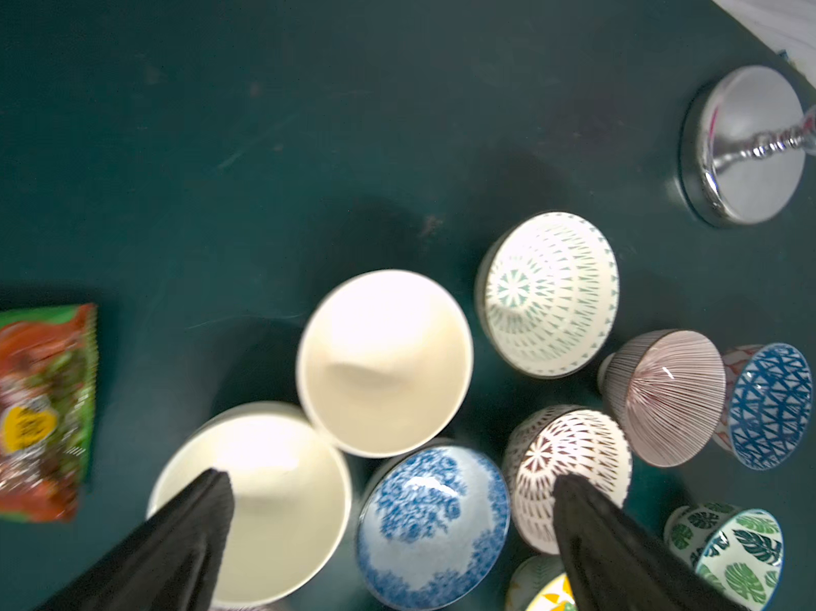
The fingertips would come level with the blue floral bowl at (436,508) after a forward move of 116 mm.
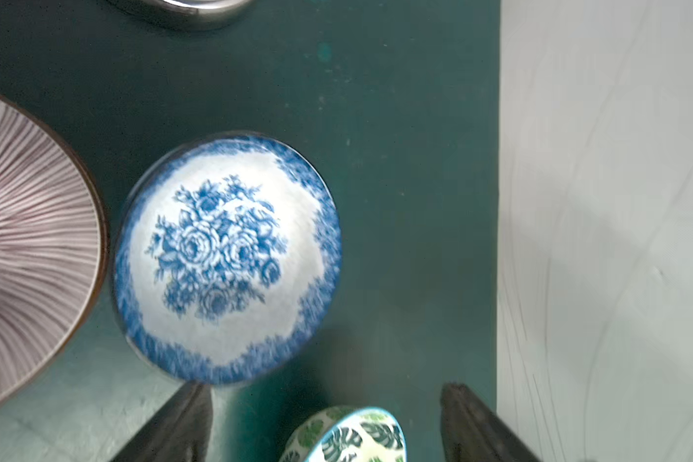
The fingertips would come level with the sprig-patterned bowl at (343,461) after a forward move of 80 mm.
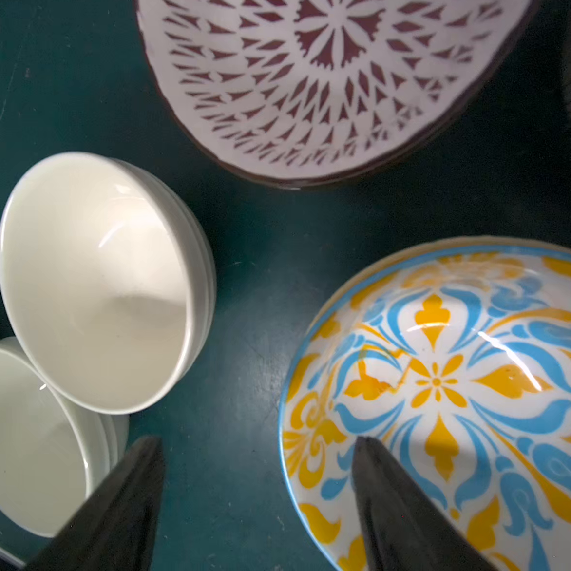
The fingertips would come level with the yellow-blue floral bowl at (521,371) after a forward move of 42 mm.
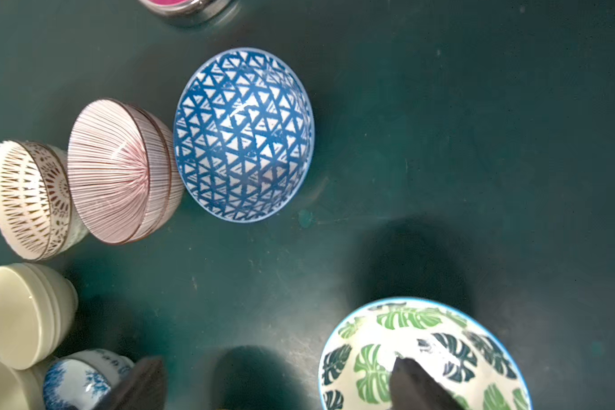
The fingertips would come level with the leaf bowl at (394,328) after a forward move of 107 mm.
